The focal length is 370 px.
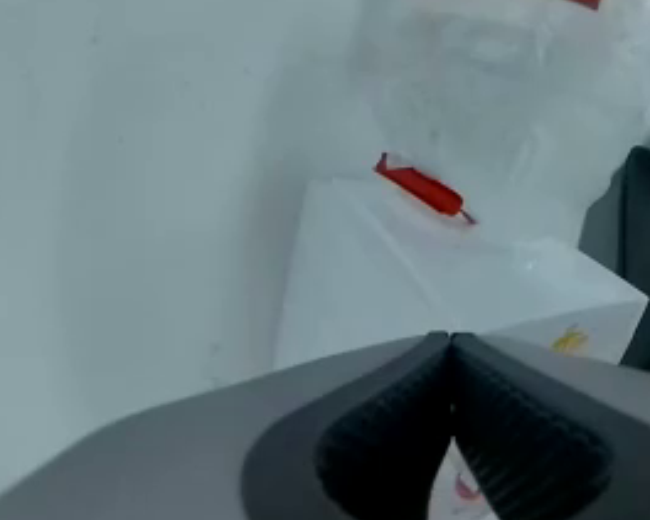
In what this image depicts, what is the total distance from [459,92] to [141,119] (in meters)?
0.300

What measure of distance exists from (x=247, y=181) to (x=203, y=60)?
0.129 m

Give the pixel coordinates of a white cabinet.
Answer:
[395, 284]

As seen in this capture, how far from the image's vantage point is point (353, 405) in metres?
0.082

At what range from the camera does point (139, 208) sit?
38.8cm

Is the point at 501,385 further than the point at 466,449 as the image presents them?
No

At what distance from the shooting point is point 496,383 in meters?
0.088

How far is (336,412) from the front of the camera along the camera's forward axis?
0.261 feet

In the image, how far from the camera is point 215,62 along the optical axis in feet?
1.098

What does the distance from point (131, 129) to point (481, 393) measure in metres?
0.377

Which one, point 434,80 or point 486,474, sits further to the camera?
point 434,80

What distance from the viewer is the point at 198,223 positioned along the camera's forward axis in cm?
40.9

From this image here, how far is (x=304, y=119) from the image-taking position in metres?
0.380

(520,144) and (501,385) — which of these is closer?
(501,385)

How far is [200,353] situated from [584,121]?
0.482 meters

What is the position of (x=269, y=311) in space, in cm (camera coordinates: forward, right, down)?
(47.7, -6.7, 6.3)

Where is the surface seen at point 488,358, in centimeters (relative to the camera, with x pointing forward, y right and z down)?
(9.4, 4.2, 2.8)

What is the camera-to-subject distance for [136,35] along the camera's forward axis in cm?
30.7
